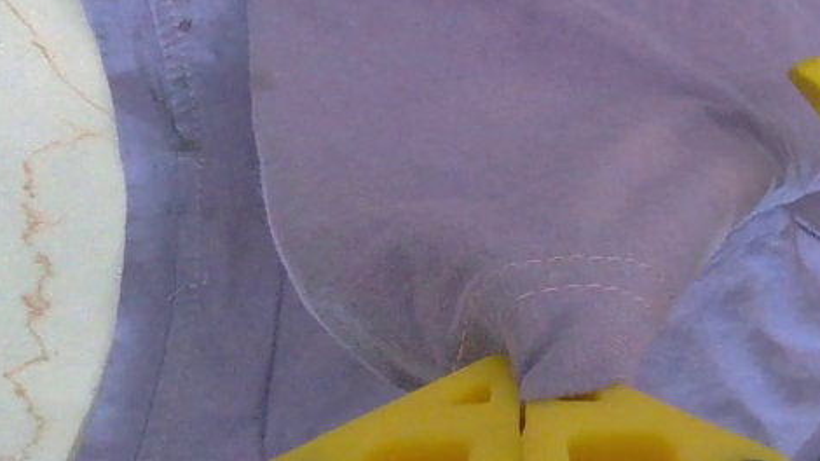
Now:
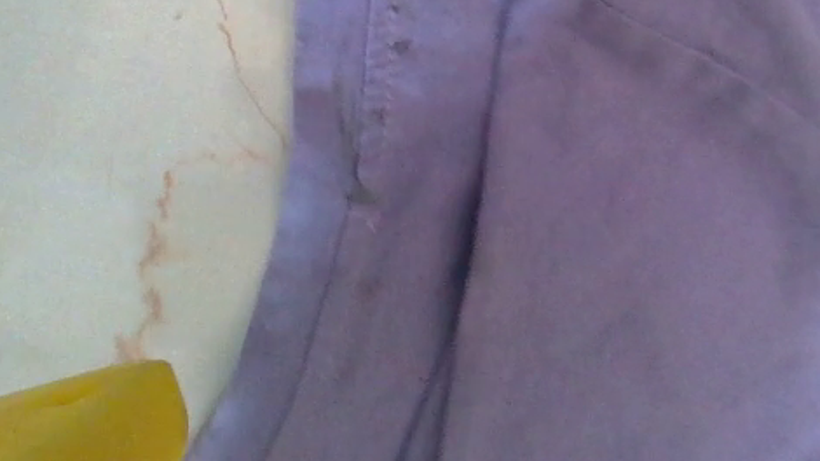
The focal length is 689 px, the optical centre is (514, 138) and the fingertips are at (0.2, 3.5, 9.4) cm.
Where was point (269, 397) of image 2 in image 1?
[154, 310]
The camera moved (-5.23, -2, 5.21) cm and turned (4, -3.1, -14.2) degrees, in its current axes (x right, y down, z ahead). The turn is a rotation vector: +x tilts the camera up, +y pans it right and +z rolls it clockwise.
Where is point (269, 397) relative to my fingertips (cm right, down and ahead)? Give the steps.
Match in image 1: (154, 310)
Lens distortion: small
Corrected for the turn = (154, 310) rotated by (-4, 3.1, 14.2) degrees = (159, 267)
Parallax in y = 267 - 397 = -130 px
Pixels from centre = 267 - 138 = 129 px
Depth = (focal length × move down - pixels from centre × move ahead) / parallax = (689 × (-2) - 129 × 5.21) / (-130) = (-1378 - 672.09) / (-130) = -2050.09 / (-130) = 15.8 cm
Right of the camera = (x - centre x) × depth / focal length = (269 - 514) × 15.8 / 689 = -5.6 cm
Down from the camera = (y - centre y) × depth / focal length = (397 - 138) × 15.8 / 689 = 5.9 cm
Offset = (right, down, depth) - fingertips = (-5.6, 5.9, 15.8) - (0.2, 3.5, 9.4) = (-5.8, 2.4, 6.4) cm
Is that point where the fingertips would close? no
